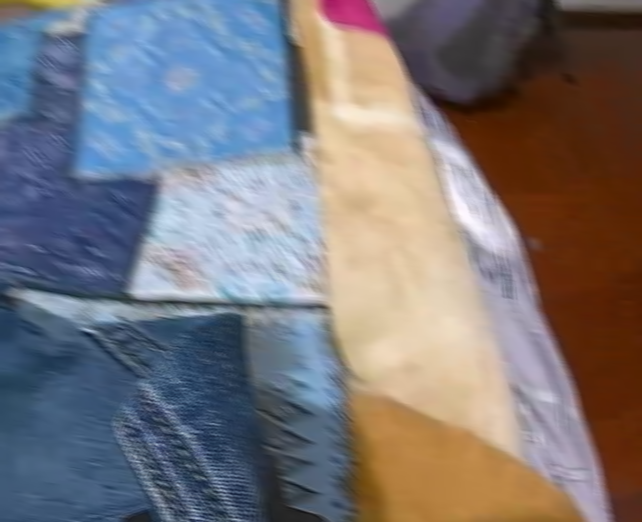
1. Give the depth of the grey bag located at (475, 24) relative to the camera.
Around 105.1 centimeters.
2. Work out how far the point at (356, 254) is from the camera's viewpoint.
Roughly 34.9 centimeters.
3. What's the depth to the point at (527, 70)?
About 127.4 centimeters.
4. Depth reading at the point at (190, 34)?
About 45.7 centimeters.
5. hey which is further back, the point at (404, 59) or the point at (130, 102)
It would be the point at (404, 59).
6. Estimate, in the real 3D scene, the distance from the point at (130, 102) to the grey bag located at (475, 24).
They're about 90.0 centimeters apart.
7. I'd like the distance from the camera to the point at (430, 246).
Close to 36.7 centimeters.
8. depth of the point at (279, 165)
That's 40.7 centimeters.
